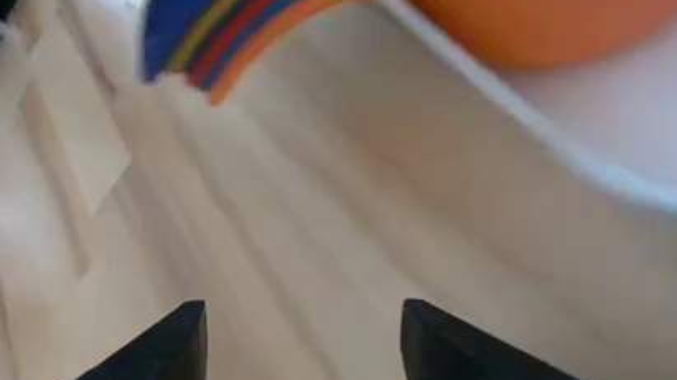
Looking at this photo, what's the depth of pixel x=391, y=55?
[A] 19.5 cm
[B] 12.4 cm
A
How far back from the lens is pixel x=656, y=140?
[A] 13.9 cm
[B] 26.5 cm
A
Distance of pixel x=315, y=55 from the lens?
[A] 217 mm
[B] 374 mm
A
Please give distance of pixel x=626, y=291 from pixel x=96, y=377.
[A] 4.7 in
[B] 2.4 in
A
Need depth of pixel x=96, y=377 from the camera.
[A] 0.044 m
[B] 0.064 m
B
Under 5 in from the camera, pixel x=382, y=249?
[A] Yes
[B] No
B
